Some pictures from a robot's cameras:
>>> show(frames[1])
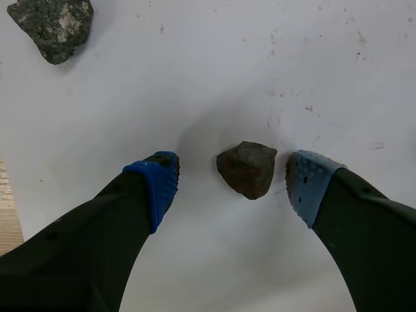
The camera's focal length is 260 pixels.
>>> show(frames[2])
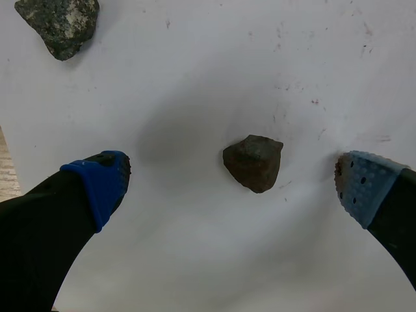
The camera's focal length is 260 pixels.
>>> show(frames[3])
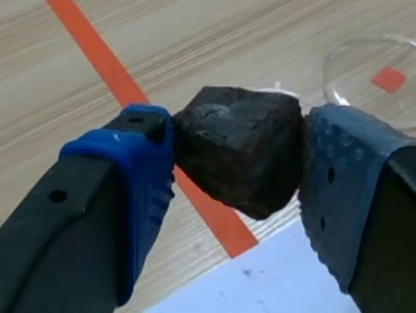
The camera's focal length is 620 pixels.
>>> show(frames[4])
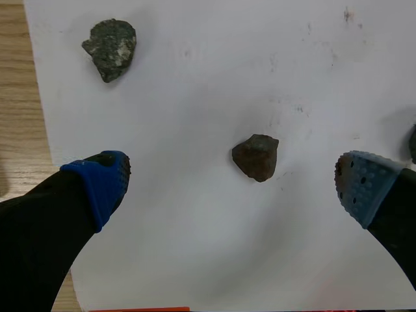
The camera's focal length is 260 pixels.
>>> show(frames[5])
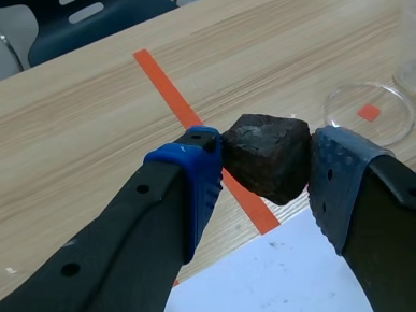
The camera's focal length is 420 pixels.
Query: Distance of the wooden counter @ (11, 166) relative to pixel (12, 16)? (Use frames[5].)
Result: 34.3 inches
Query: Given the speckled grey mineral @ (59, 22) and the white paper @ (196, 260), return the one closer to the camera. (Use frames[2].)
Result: the speckled grey mineral
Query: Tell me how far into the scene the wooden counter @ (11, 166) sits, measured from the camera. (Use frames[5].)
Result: 18.5 inches
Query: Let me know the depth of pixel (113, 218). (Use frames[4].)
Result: 6.4 inches
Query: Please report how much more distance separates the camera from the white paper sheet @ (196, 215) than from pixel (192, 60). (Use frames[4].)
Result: 1.2 inches
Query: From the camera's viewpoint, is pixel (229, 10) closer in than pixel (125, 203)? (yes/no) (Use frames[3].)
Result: no
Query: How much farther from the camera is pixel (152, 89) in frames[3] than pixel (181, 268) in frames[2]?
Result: 12.4 inches
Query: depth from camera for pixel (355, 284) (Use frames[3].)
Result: 5.1 inches
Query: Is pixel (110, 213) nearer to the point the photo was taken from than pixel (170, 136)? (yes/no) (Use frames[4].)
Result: yes
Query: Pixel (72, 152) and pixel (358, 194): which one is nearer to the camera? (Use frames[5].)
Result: pixel (358, 194)
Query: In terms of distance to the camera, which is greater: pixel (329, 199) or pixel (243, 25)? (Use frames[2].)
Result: pixel (329, 199)
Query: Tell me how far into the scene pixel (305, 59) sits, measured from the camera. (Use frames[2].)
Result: 4.0 inches
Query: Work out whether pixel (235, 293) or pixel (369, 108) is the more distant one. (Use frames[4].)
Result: pixel (235, 293)
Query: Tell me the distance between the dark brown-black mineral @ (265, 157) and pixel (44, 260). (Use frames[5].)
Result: 12.6 inches
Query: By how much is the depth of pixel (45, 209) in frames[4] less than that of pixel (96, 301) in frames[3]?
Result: 1.8 inches
